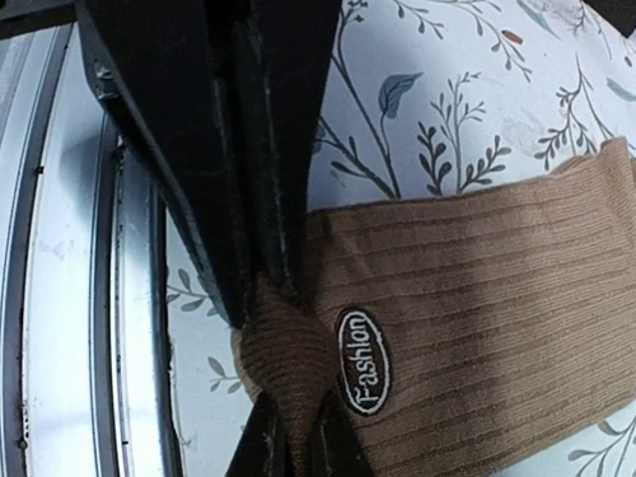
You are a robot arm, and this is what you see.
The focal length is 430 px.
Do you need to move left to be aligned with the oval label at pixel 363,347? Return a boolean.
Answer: false
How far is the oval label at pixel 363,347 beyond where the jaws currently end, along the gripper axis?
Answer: 0.5 inches
